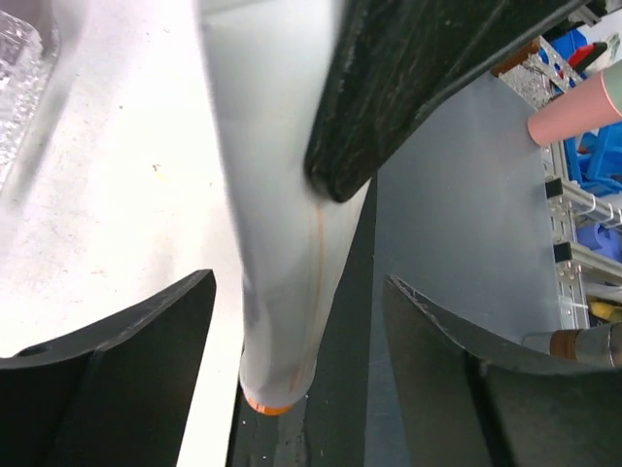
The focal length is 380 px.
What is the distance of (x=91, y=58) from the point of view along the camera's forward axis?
0.332 m

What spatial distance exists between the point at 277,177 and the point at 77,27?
37.9cm

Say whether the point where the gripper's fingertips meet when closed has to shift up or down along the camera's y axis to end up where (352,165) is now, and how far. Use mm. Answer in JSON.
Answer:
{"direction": "up", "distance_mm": 29}

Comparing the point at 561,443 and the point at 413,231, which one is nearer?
the point at 561,443

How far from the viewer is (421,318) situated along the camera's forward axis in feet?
0.318

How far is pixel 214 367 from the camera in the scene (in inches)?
12.59

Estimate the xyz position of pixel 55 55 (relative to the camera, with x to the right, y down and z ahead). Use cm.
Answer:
(-21.3, -15.3, 31.7)

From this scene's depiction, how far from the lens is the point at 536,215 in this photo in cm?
63.7

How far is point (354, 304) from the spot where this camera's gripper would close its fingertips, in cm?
26.8

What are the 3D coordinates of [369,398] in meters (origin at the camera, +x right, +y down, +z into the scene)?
(0.062, 0.164, 0.388)

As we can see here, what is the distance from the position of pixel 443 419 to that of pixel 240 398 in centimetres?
27.7

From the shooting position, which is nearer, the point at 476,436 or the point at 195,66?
the point at 476,436

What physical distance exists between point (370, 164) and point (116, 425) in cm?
7.3

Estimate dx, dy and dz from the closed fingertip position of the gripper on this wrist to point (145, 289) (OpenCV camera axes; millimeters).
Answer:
(-127, 25, 158)

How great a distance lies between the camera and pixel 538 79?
2.355 ft

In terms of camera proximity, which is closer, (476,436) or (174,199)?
(476,436)

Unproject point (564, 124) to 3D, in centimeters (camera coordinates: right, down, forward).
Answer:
(43.5, -19.4, 64.4)

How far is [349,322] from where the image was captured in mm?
398

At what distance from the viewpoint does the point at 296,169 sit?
6.2 cm

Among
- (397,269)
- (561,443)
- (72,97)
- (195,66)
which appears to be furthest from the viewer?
(397,269)

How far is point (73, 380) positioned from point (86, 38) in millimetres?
371

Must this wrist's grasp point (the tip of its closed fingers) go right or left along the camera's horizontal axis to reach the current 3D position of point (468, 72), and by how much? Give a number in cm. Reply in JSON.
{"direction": "right", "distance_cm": 3.5}

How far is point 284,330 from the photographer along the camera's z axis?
0.299 feet

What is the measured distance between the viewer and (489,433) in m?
0.061

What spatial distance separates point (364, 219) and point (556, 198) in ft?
1.425

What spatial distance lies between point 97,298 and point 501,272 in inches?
20.10

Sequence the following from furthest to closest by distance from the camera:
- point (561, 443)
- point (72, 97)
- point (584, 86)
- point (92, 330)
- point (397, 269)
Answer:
point (584, 86)
point (397, 269)
point (72, 97)
point (92, 330)
point (561, 443)
